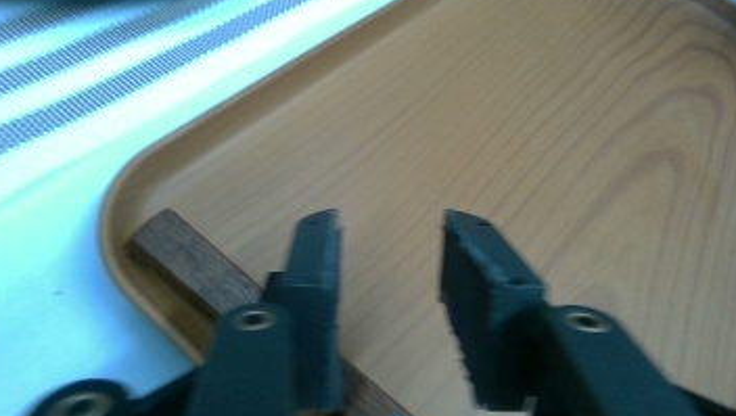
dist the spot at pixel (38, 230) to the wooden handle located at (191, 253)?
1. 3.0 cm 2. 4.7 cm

2. 4.7 cm

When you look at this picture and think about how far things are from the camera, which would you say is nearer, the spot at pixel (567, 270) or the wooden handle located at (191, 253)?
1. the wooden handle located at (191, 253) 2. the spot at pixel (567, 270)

1. the wooden handle located at (191, 253)

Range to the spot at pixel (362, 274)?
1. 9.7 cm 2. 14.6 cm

2. 14.6 cm

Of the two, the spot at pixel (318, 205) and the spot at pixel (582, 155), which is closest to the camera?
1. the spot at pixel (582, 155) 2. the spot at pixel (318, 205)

2. the spot at pixel (318, 205)

